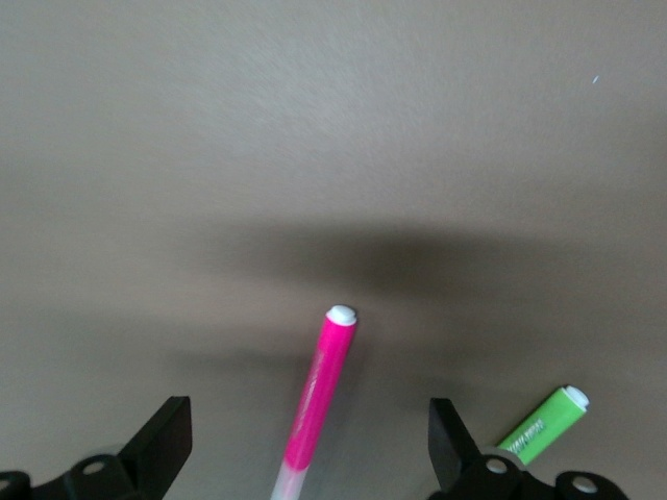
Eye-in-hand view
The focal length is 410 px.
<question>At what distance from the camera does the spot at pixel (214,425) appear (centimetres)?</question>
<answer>It's roughly 23.0 centimetres from the lens.</answer>
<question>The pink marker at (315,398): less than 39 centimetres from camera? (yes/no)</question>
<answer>yes</answer>
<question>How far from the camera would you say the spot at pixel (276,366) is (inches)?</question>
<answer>It's roughly 8.6 inches from the lens.</answer>
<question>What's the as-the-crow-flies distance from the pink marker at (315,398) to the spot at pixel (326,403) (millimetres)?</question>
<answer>It's about 7 millimetres.</answer>
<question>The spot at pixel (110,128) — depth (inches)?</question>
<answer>Maybe 7.6 inches.</answer>
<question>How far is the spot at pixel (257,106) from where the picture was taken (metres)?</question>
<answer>0.188 metres or so.</answer>
